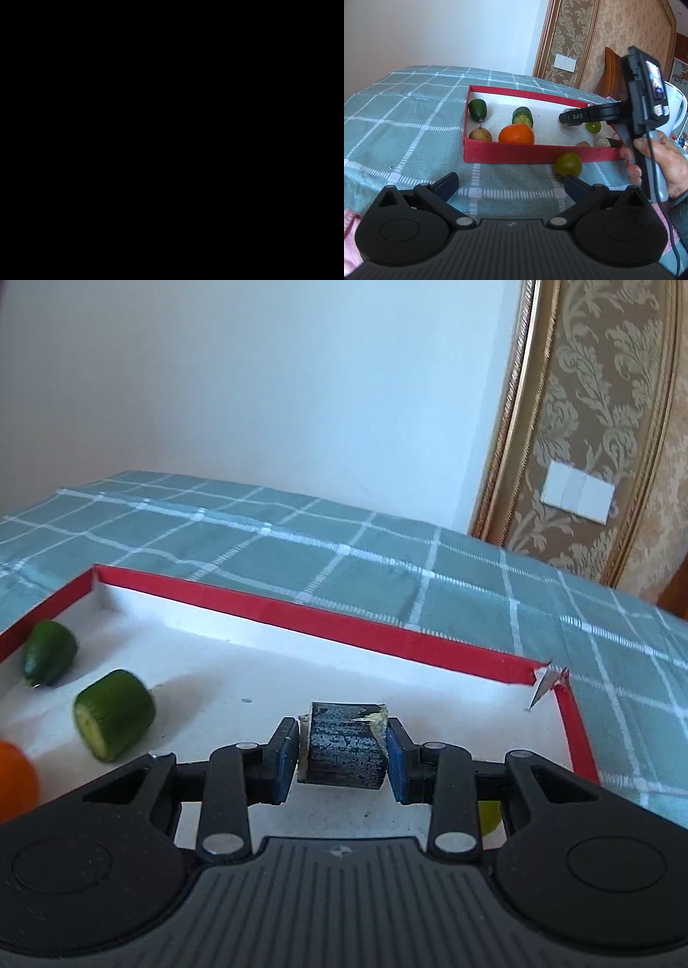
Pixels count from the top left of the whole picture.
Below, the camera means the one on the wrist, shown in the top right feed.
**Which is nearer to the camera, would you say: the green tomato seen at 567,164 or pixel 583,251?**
pixel 583,251

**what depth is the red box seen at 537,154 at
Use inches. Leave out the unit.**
7.3

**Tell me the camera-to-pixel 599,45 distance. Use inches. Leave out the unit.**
38.0

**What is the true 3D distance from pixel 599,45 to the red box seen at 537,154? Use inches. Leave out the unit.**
48.9

